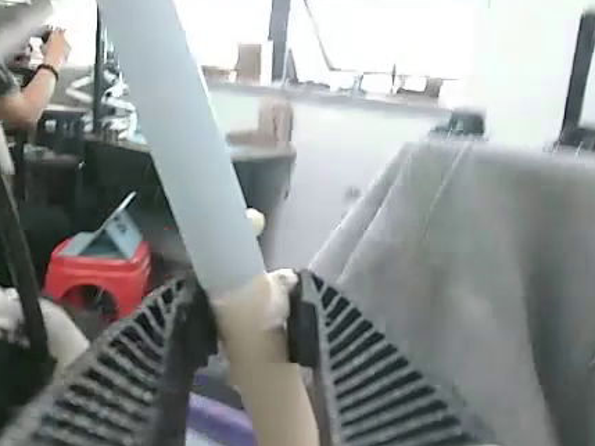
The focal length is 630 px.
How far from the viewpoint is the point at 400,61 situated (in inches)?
97.16

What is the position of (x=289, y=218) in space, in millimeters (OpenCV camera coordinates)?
(-37, -22, 2798)

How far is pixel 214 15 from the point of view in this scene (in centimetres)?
305.7

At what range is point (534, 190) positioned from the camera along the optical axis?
1.596 feet

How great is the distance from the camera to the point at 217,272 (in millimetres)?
123

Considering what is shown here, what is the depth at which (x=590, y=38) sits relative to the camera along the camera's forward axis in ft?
5.05

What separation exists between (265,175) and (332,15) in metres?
0.74

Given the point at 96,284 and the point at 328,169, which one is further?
the point at 328,169

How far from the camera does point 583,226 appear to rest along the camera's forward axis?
50.8 cm

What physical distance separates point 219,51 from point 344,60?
73.5cm

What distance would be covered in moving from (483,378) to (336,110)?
2211 millimetres

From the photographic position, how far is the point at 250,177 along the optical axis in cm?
272.2

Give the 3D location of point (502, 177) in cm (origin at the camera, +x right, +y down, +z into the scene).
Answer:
(15.5, -3.4, 47.6)

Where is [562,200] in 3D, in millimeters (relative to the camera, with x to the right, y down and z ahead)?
(206, -18, 495)

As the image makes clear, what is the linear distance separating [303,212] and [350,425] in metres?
2.67

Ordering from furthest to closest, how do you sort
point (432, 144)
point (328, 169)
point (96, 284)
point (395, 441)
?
point (328, 169), point (96, 284), point (432, 144), point (395, 441)

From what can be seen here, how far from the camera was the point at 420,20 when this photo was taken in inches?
94.40

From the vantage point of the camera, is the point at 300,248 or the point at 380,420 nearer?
the point at 380,420

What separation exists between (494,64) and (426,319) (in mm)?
1905

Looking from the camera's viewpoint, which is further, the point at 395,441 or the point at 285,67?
the point at 285,67

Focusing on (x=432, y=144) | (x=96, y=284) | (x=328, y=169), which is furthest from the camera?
(x=328, y=169)

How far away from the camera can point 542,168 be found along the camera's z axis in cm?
48.2
